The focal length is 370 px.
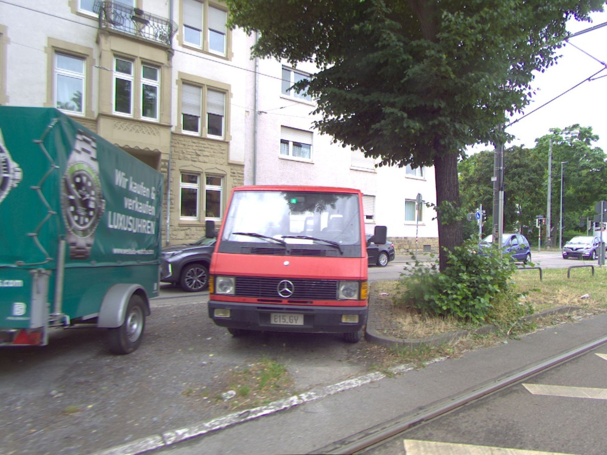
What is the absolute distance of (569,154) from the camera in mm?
38090

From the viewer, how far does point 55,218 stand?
334cm

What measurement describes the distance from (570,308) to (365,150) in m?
4.74

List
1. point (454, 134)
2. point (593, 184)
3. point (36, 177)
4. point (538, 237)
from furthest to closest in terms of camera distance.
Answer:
1. point (538, 237)
2. point (593, 184)
3. point (454, 134)
4. point (36, 177)

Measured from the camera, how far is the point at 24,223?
3214 millimetres

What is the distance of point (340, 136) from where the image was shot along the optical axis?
656 centimetres

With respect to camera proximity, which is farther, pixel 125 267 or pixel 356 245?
pixel 125 267

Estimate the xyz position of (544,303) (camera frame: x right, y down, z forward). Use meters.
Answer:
(4.31, 1.31, 6.44)

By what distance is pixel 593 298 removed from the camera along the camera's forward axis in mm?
7340

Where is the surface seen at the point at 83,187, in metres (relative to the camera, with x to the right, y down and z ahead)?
(-2.12, -0.37, 3.74)

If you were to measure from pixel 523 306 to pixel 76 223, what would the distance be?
6.42 meters

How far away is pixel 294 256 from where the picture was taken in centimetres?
396

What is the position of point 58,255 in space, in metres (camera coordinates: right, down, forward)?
(-2.14, 0.24, 3.39)

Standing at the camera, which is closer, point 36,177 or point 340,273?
point 36,177

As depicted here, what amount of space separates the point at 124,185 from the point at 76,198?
986 mm

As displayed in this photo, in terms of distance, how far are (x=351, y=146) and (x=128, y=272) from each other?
4680 mm

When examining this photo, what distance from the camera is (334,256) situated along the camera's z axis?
12.9 feet

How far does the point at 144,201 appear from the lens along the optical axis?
5.27 meters

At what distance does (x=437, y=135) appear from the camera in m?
6.10

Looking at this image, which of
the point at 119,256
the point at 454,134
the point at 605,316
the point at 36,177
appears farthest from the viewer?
the point at 605,316

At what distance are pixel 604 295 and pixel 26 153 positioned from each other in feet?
32.9

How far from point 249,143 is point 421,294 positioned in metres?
13.7

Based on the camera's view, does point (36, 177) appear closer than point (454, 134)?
Yes
